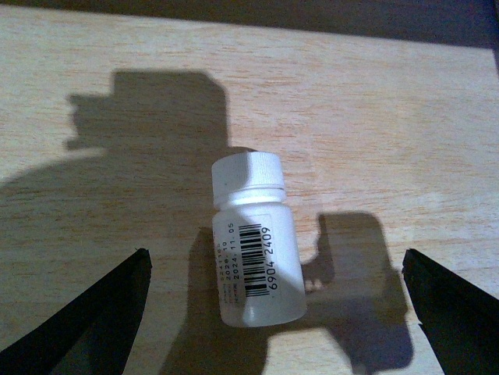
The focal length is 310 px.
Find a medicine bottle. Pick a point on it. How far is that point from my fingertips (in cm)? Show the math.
Where the fingertips would meet: pixel (274, 261), depth ≈ 10.0 cm
Medicine bottle: pixel (256, 241), depth ≈ 9.7 cm
Forward = object depth − fingertip depth = 9.7 − 10.0 = -0.3 cm
Right of the fingertips ≈ -0.6 cm
Down from the fingertips ≈ -0.7 cm
Straight-line distance = √(forward² + right² + down²) = √((-0.3)² + (-0.6)² + (-0.7)²) = 1.0 cm
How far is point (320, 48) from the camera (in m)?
0.153
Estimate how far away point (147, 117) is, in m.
0.132
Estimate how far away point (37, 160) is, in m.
0.122
